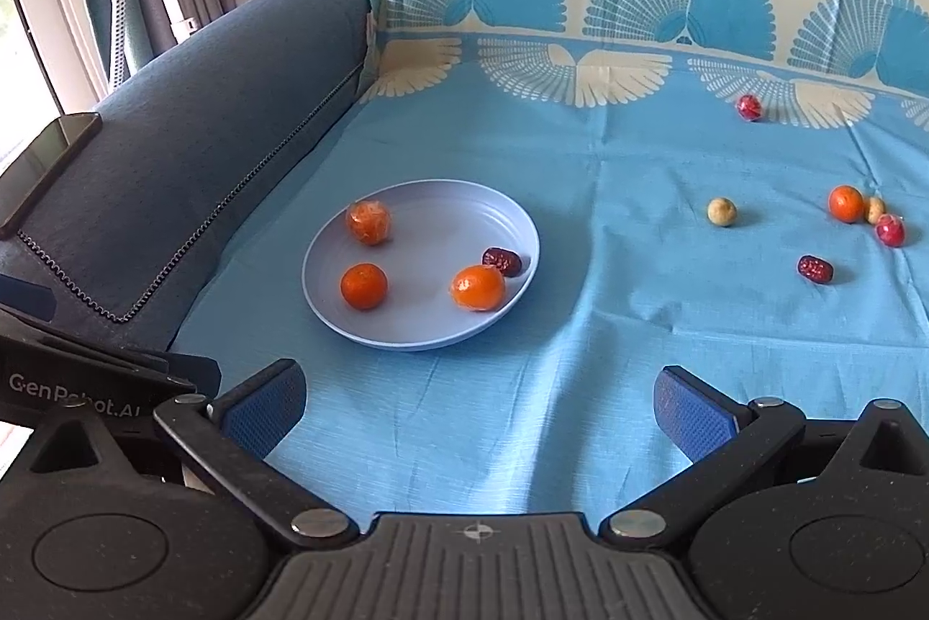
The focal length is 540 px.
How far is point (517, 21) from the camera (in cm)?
72.9
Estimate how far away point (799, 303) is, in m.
0.382
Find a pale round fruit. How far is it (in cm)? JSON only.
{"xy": [722, 211], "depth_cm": 45.1}
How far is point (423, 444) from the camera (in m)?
0.339
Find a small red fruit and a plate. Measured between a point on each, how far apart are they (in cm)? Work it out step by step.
Small red fruit: at (810, 266), depth ≈ 39.2 cm
Plate: at (442, 227), depth ≈ 48.8 cm
Offset in the image plane ≈ 31.3 cm
Depth offset = 48.8 - 39.2 = 9.6 cm
Total distance = √(offset in the image plane² + depth offset²) = √(31.3² + 9.6²) = 32.7 cm
